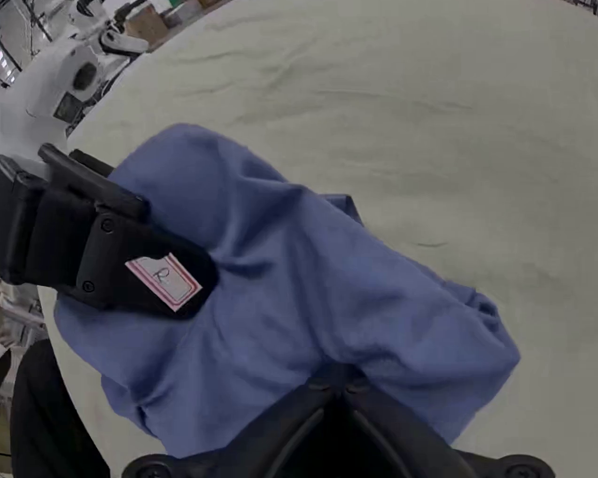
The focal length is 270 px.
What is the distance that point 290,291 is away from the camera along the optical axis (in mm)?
104

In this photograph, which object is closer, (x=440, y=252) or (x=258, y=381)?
(x=258, y=381)

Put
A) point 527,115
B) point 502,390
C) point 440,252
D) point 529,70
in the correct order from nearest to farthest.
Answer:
point 502,390 → point 440,252 → point 527,115 → point 529,70

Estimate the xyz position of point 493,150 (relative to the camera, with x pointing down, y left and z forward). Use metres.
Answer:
(-0.070, -0.142, 0.158)

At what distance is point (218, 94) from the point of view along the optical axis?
32.8 cm

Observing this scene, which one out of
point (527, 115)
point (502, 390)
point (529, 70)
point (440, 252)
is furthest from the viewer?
point (529, 70)

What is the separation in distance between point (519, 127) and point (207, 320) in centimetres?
26.0

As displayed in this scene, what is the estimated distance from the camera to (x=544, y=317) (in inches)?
3.93

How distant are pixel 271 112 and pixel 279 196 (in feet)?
0.630

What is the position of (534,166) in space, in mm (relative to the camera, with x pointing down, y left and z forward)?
(-58, -170, 140)

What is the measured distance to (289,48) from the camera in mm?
339

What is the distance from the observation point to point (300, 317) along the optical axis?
3.94 inches

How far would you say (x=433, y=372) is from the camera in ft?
0.237

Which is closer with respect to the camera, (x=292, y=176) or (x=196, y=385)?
(x=196, y=385)

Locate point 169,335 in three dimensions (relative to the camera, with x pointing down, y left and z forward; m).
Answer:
(0.045, 0.065, 0.117)

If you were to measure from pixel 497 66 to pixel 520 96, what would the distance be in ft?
0.205

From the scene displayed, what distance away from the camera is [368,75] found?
24.3 cm

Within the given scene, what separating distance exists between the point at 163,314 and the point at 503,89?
1.085 feet

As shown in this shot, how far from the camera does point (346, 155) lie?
0.196 meters

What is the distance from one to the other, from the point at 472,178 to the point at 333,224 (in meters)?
0.122

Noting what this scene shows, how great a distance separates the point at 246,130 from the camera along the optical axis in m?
0.257

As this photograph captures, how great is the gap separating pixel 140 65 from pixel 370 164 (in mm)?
1080

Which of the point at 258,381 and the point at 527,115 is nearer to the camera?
the point at 258,381
